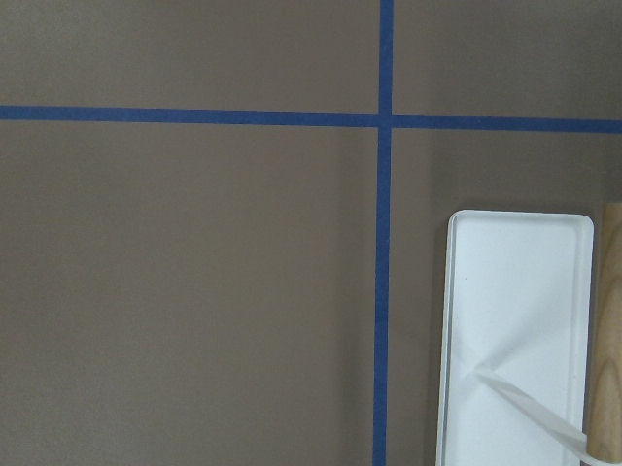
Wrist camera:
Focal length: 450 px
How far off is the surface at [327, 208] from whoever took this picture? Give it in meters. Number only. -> 0.333
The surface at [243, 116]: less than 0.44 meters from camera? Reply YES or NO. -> YES
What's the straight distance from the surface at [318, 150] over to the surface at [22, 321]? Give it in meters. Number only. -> 0.249
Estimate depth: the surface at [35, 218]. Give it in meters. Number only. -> 0.327
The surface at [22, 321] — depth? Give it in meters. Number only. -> 0.328
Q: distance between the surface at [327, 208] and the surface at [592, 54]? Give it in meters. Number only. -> 0.230
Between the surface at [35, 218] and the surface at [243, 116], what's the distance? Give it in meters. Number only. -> 0.168
